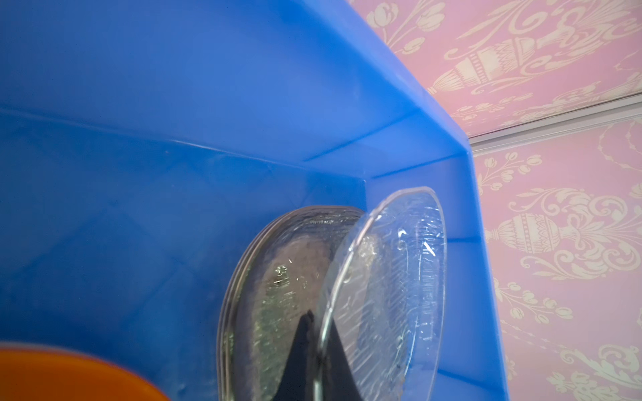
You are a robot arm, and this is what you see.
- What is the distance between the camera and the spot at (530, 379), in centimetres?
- 48.6 cm.
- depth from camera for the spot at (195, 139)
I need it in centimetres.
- The depth is 11.2 cm.
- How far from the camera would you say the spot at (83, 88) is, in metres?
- The depth is 0.072 m.
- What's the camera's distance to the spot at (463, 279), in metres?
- The camera is 0.169 m from the spot at (463, 279).
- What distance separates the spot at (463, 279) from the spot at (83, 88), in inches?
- Just about 8.9 in.
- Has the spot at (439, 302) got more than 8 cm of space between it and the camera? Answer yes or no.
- yes
